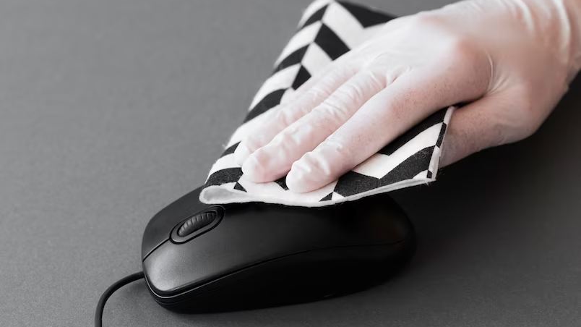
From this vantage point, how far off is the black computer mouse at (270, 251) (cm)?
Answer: 39.4 cm.
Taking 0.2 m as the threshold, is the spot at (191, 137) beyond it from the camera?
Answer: yep
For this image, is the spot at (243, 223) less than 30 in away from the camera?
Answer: yep
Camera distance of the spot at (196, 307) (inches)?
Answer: The depth is 16.0 in.
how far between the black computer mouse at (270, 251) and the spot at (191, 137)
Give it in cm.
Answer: Best guess: 11.9 cm.
